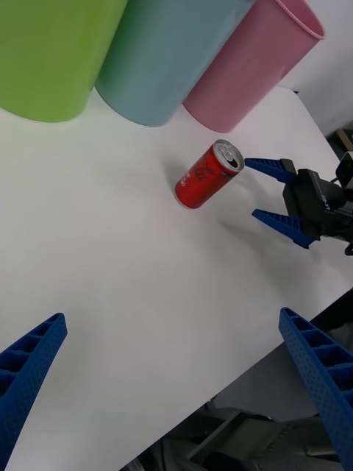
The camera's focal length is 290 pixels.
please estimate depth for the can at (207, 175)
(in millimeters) Roughly 387 millimeters from the viewpoint.
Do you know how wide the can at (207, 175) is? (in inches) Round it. It measures about 2 inches.
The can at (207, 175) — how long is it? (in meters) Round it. Looks like 0.11 meters.
